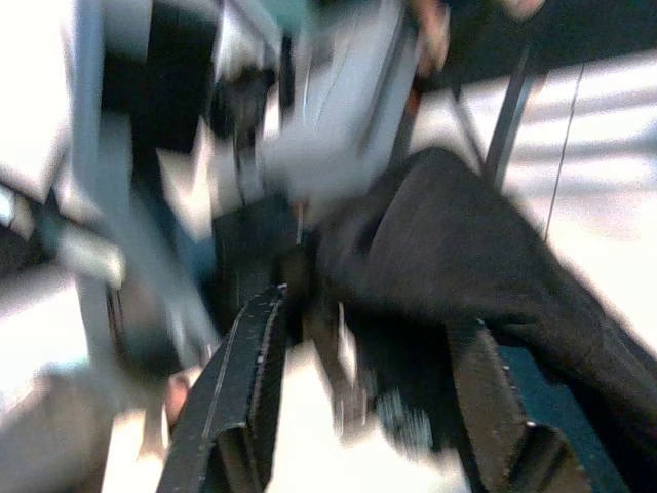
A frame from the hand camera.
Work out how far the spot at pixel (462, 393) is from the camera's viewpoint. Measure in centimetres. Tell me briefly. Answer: About 8.8 centimetres.
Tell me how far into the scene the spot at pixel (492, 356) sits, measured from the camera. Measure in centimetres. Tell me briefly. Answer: 8.0 centimetres, roughly.
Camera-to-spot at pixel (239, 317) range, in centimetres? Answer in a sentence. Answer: It's roughly 9.3 centimetres from the lens.
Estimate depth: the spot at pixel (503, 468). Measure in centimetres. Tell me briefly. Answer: Looks like 7.3 centimetres.
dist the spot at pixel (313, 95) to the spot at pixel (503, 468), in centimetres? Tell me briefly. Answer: 97.0 centimetres or so.
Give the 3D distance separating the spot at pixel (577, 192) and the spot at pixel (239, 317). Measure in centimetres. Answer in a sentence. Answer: That's roughly 93.6 centimetres.
